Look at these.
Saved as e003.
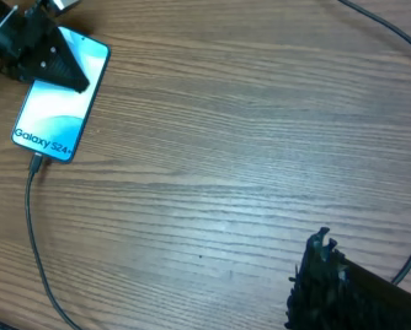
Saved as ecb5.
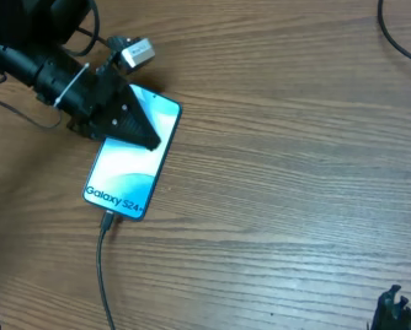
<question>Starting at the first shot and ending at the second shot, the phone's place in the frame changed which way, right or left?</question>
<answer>right</answer>
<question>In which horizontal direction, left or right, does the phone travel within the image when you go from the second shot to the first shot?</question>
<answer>left</answer>
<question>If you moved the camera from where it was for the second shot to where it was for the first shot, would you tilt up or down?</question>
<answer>down</answer>
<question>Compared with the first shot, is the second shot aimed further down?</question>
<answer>no</answer>
